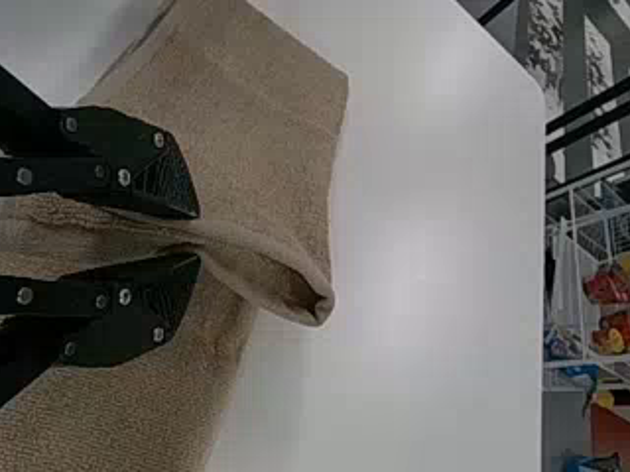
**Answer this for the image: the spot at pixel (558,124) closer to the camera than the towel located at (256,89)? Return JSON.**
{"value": false}

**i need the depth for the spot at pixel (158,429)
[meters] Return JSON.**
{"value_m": 0.250}

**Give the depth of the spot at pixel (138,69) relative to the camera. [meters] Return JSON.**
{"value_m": 0.313}

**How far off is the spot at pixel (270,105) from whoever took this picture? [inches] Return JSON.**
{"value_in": 14.5}

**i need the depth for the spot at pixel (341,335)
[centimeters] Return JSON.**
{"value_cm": 34.4}

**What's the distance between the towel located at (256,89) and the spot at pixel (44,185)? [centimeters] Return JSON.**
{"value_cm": 26.2}

